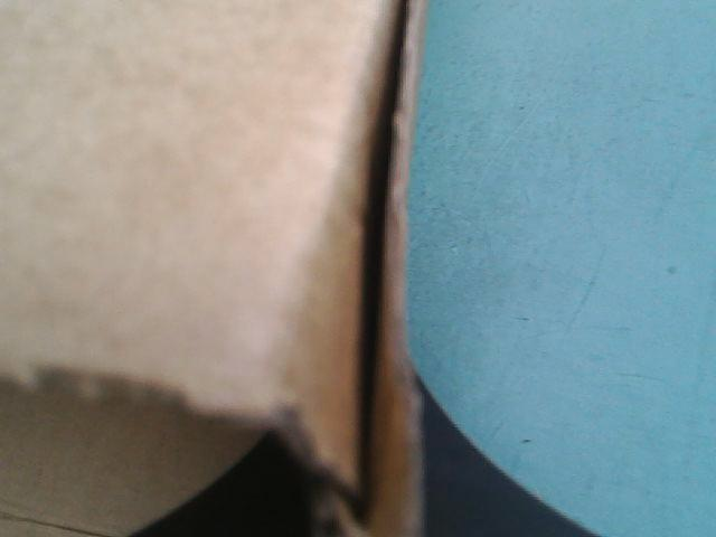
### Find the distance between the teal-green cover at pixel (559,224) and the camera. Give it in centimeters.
The teal-green cover at pixel (559,224) lies at roughly 28.1 centimeters from the camera.

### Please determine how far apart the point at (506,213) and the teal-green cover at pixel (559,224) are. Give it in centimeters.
distance from the point at (506,213) to the teal-green cover at pixel (559,224) is roughly 2.7 centimeters

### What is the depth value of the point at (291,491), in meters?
The camera sees the point at (291,491) at a depth of 0.068 meters.

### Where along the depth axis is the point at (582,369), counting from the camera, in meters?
Along the camera's viewing axis, the point at (582,369) is 0.255 meters out.

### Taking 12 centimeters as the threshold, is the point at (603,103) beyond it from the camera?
Yes.

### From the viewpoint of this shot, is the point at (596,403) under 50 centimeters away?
Yes.

